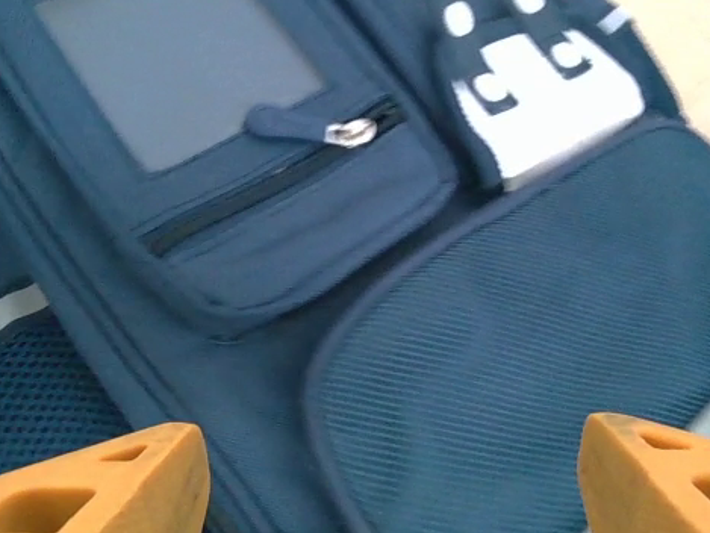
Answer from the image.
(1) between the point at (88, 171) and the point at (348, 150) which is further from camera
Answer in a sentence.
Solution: Between the point at (88, 171) and the point at (348, 150), the greater distance from the camera belongs to the point at (348, 150).
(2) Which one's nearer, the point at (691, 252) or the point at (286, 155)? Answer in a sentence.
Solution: Of the point at (691, 252) and the point at (286, 155), nearest the camera position is the point at (286, 155).
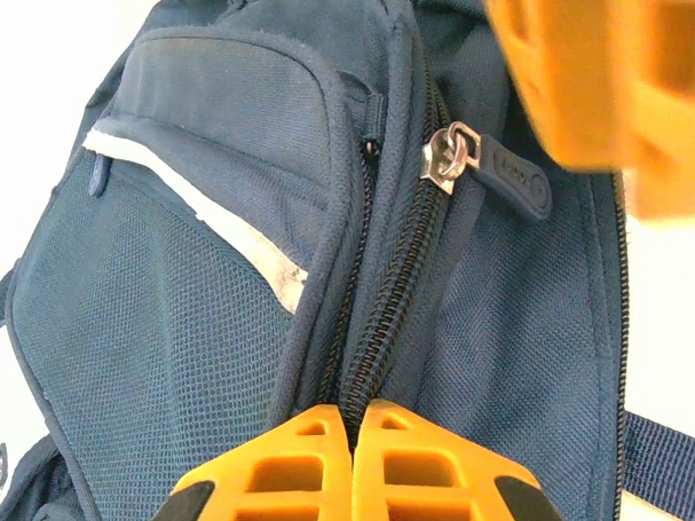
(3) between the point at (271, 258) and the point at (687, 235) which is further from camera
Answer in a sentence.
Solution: Between the point at (271, 258) and the point at (687, 235), the greater distance from the camera belongs to the point at (687, 235).
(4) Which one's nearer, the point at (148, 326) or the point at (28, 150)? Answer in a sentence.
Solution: Of the point at (148, 326) and the point at (28, 150), nearest the camera position is the point at (148, 326).
